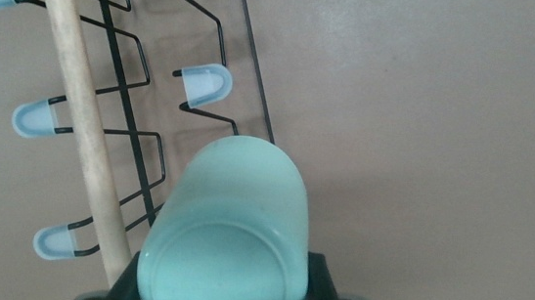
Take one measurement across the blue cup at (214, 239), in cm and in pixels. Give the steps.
Actual size ≈ 5.2 cm
Edges: (161, 213), (306, 285)
Apparent size = √((306 − 161)² + (285 − 213)²) = 162 px
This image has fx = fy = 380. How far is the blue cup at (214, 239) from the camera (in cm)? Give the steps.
Depth = focal length × actual size / apparent size = 380 × 5.2 / 162 = 12.2 cm
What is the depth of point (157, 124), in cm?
35.6
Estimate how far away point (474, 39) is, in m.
0.306
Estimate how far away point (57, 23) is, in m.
0.170
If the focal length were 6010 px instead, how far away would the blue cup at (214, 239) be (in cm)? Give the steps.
Depth = focal length × actual size / apparent size = 6010 × 5.2 / 162 = 192.9 cm
